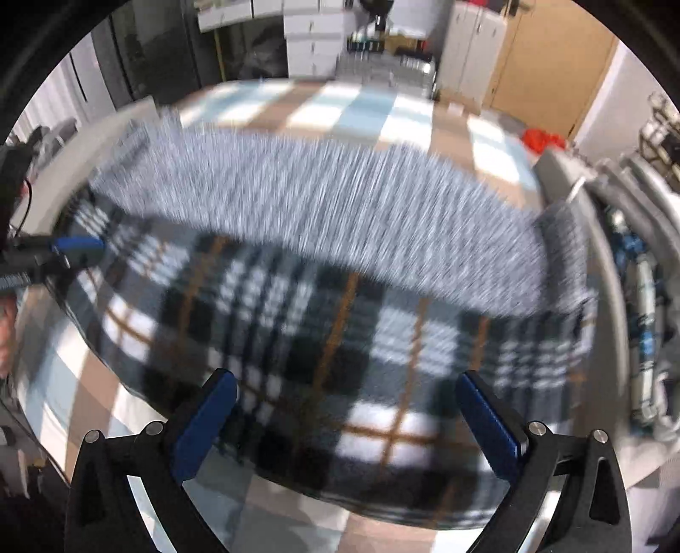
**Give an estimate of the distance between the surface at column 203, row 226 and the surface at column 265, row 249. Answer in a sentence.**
The Euclidean distance from the surface at column 203, row 226 to the surface at column 265, row 249 measures 2.0 in.

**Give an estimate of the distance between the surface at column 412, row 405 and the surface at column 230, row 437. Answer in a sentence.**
The Euclidean distance from the surface at column 412, row 405 to the surface at column 230, row 437 measures 3.8 in.

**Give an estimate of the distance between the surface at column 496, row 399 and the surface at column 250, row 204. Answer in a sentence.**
The Euclidean distance from the surface at column 496, row 399 to the surface at column 250, row 204 measures 6.6 in.

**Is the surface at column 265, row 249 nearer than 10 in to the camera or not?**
Yes

